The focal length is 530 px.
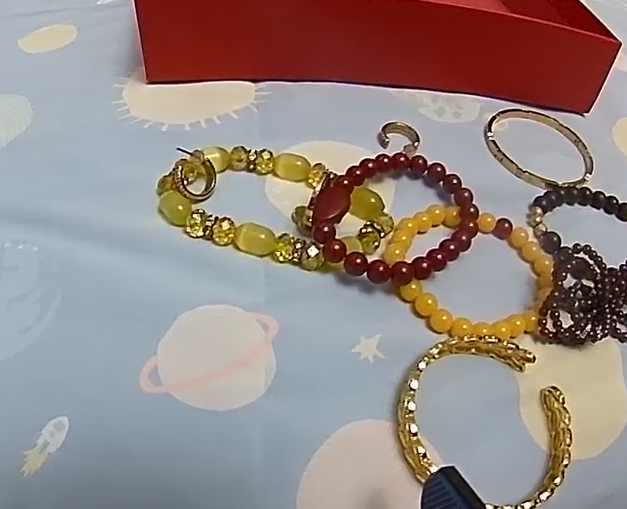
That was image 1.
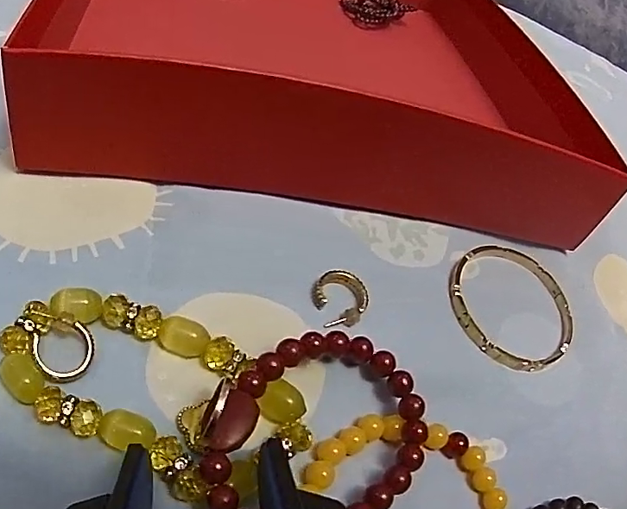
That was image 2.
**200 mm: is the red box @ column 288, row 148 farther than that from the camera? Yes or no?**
no

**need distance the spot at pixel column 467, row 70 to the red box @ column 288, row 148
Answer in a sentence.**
The 3D distance between the spot at pixel column 467, row 70 and the red box @ column 288, row 148 comes to 207 mm.

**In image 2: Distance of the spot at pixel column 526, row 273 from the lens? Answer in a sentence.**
The estimated depth of the spot at pixel column 526, row 273 from the camera is 214 mm.

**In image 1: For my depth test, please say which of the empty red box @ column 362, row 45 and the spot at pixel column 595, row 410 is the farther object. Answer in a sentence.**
Of the empty red box @ column 362, row 45 and the spot at pixel column 595, row 410, the more remote from the camera is the empty red box @ column 362, row 45.

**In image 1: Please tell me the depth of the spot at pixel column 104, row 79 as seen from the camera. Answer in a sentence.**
The range from the camera to the spot at pixel column 104, row 79 is 234 mm.

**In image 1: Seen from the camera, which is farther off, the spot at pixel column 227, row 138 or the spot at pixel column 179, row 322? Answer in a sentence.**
Of the pair the spot at pixel column 227, row 138 and the spot at pixel column 179, row 322, the one farther out is the spot at pixel column 227, row 138.

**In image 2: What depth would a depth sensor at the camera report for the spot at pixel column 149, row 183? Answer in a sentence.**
The camera is separated from the spot at pixel column 149, row 183 by 175 mm.

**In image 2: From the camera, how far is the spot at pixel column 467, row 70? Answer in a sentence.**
The depth of the spot at pixel column 467, row 70 is 324 mm.

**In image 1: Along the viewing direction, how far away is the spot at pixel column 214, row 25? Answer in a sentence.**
The spot at pixel column 214, row 25 appears at a camera distance of 214 mm.

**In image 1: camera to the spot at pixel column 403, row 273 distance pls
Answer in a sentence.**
Measured from the camera, the spot at pixel column 403, row 273 is 170 mm away.

